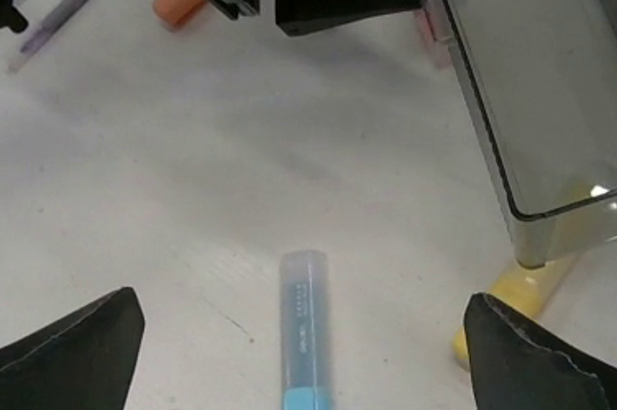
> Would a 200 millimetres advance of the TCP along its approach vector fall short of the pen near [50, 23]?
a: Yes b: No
a
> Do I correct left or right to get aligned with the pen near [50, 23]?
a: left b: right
a
